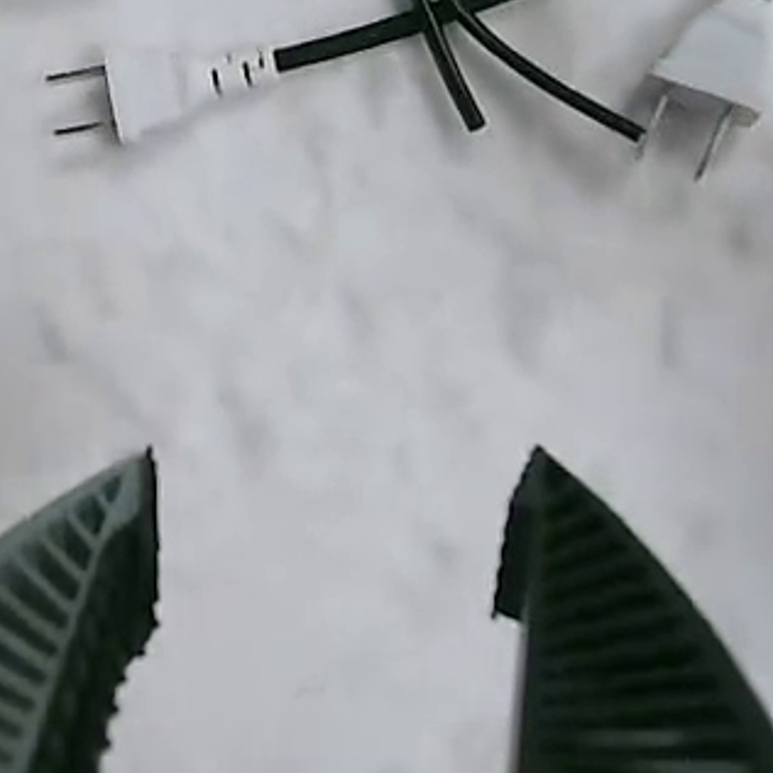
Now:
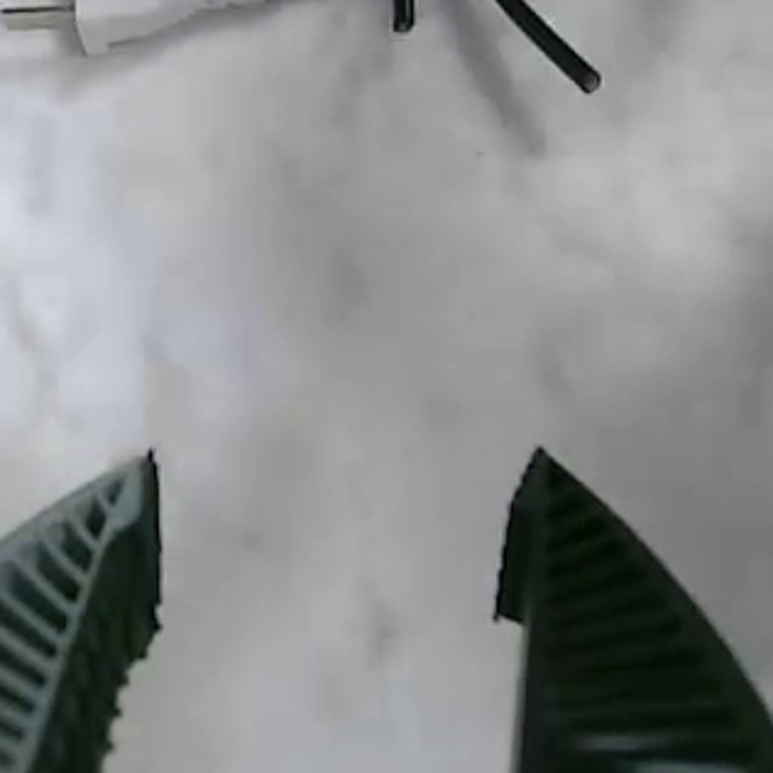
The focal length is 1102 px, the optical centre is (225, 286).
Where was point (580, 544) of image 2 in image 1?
on the gripper
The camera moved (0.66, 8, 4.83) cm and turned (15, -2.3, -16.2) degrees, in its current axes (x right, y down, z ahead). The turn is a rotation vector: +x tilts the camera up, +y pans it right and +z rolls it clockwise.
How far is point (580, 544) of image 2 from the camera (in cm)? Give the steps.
In image 1: it moves with the camera, so can't triangulate
Depth ≈ 11.2 cm
